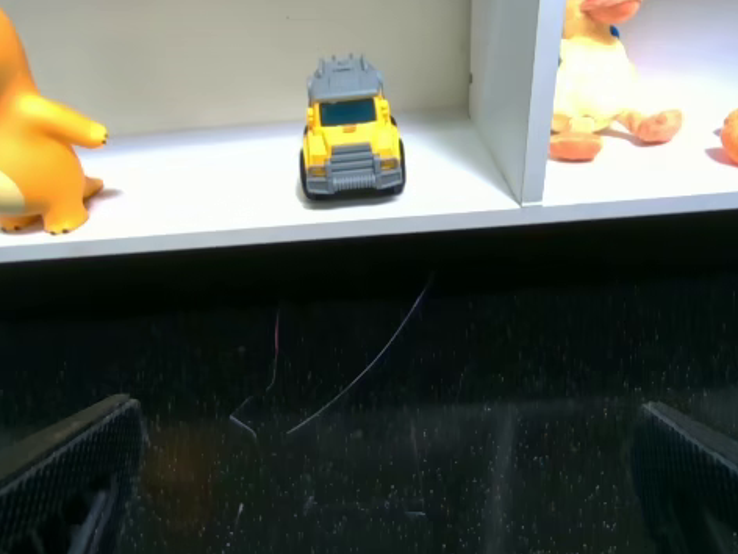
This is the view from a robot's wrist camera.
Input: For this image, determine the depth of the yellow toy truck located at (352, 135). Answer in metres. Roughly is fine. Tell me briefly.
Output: The range from the camera to the yellow toy truck located at (352, 135) is 0.27 metres.
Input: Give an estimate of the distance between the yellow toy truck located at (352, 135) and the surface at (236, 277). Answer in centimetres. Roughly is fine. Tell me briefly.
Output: The yellow toy truck located at (352, 135) and the surface at (236, 277) are 21 centimetres apart.
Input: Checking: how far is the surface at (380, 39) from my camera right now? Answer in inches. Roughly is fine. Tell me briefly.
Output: Relative to the camera, the surface at (380, 39) sits at a depth of 17 inches.
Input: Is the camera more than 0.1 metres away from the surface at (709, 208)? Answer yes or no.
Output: yes
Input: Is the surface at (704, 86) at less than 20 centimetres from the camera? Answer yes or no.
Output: no
